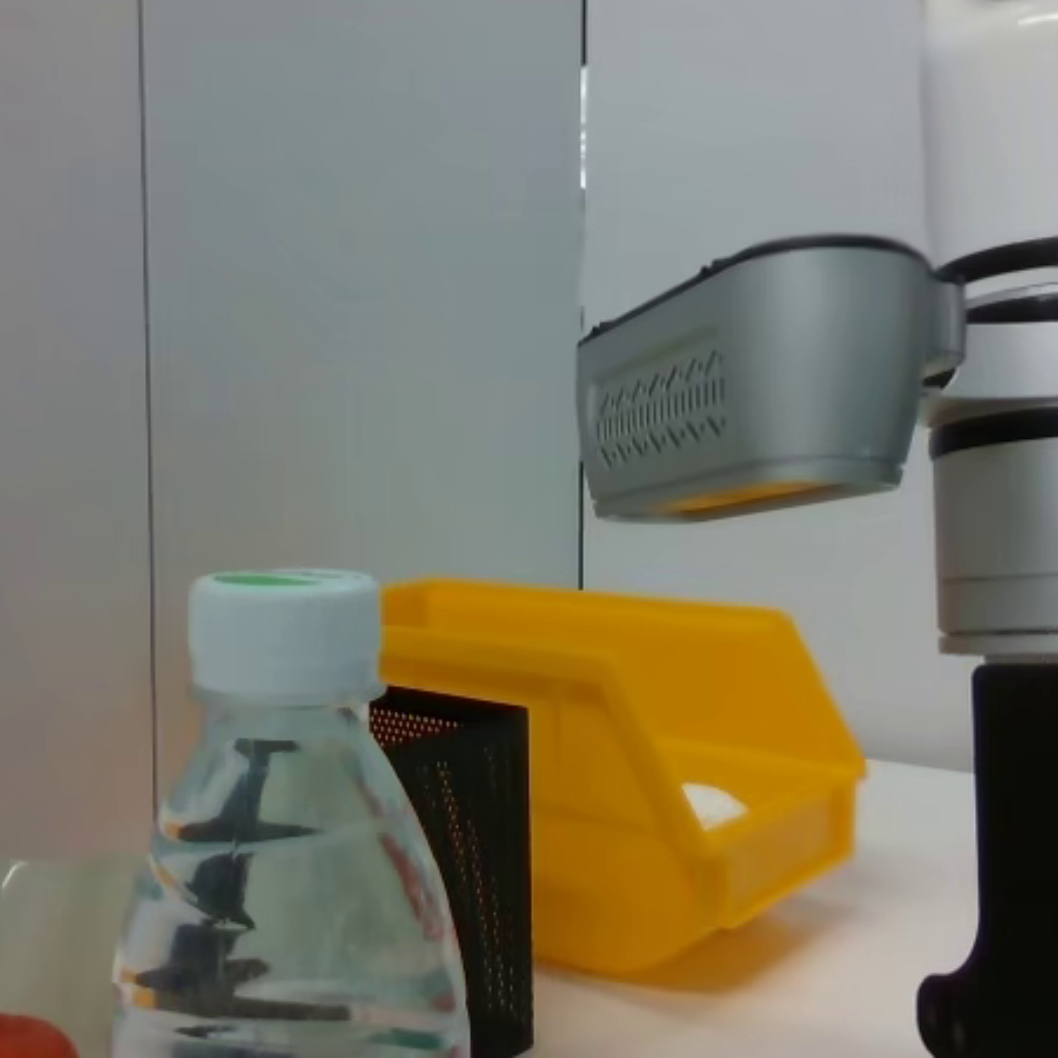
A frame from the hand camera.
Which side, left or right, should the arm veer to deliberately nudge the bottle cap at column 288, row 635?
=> Left
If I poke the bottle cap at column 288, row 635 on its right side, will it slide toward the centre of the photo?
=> No
